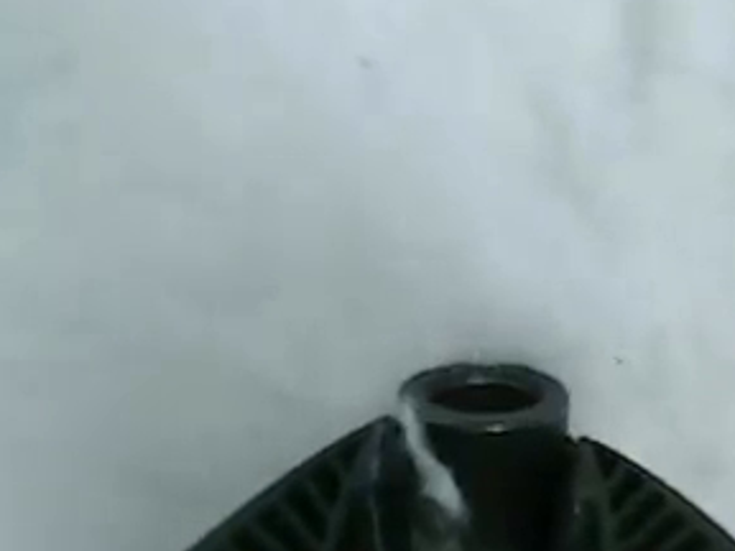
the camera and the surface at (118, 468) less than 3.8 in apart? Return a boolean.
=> false
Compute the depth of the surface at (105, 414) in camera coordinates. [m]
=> Maybe 0.172 m.
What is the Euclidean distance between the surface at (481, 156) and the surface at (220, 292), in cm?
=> About 4.1 cm.
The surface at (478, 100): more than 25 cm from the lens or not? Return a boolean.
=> false
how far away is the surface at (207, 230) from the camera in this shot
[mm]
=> Somewhere near 158 mm.
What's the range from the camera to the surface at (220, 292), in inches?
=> Roughly 6.3 in from the viewpoint.
